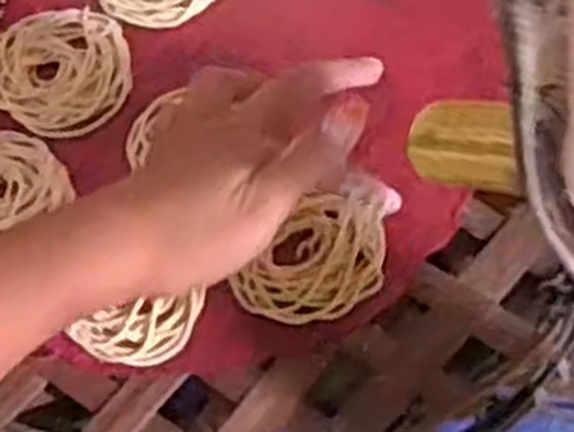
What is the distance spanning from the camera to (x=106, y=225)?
39.7cm

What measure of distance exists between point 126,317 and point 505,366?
166 millimetres

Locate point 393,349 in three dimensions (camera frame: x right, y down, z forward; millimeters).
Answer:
(46, 58, 481)

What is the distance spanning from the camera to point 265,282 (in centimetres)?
48.2

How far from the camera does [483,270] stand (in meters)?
0.50

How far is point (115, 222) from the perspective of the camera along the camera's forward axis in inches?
15.67

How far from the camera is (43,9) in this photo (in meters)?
0.56

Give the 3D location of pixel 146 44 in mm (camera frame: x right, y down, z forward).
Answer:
(-72, -87, 548)

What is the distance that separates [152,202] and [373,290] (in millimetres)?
126

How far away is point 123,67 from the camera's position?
53.9 cm

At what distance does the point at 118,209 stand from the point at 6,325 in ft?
0.20

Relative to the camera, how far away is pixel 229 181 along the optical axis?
0.41 m

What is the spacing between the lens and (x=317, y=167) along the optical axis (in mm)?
415

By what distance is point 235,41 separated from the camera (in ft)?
1.81

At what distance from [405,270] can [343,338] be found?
0.04 meters

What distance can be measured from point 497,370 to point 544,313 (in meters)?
0.04

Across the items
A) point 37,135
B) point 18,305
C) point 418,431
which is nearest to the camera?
point 18,305

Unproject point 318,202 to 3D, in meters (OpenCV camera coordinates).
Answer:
(0.015, -0.006, 0.505)

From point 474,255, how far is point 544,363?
0.06 meters

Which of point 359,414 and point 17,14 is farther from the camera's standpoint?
point 17,14

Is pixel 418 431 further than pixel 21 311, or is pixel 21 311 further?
pixel 418 431

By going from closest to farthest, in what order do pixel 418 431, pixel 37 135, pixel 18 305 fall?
pixel 18 305 < pixel 418 431 < pixel 37 135

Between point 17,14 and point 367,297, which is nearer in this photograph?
point 367,297
